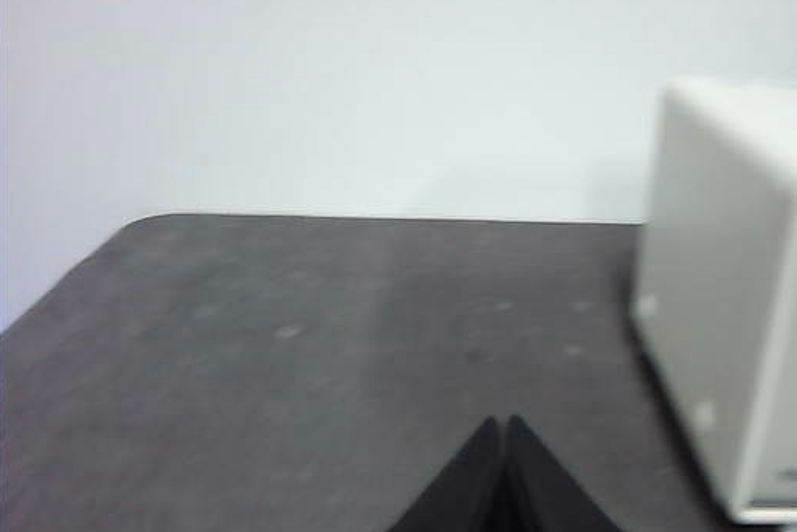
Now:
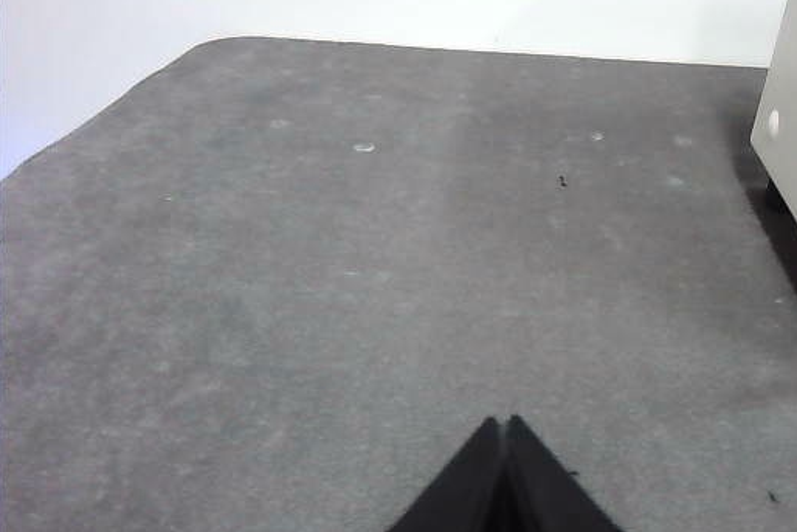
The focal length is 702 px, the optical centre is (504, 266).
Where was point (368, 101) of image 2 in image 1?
[291, 279]
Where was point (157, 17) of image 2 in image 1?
[82, 198]
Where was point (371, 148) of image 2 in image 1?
[295, 331]
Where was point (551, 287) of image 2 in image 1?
hidden
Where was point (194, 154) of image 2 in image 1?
[123, 350]
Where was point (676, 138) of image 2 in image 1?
[574, 304]
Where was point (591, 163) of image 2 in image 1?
[499, 336]
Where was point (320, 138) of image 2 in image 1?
[246, 324]
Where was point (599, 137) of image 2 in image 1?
[505, 306]
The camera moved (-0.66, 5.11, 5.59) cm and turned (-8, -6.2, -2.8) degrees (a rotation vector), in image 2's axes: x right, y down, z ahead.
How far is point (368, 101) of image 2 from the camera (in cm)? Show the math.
Same point in image 1: (291, 279)
Lens distortion: small
With the camera's turn undone = (291, 279) rotated by (8, 6.2, 2.8) degrees = (372, 173)
Disparity in y = 173 - 101 = 72 px
Pixels from centre = 173 - 266 = -93 px
Depth = (focal length · move down - pixels from centre · move ahead) / disparity = (702 · 5.11 - (-93) · 5.59) / 72 = (3587.22 - (-519.87)) / 72 = 4107.09 / 72 = 57.0 cm
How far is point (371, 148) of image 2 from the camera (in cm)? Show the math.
Same point in image 1: (295, 331)
Lens distortion: small
With the camera's turn undone = (295, 331) rotated by (8, 6.2, 2.8) degrees = (375, 224)
Disparity in y = 224 - 148 = 76 px
Pixels from centre = 224 - 266 = -42 px
Depth = (focal length · move down - pixels from centre · move ahead) / disparity = (702 · 5.11 - (-42) · 5.59) / 76 = (3587.22 - (-234.78)) / 76 = 3822 / 76 = 50.3 cm
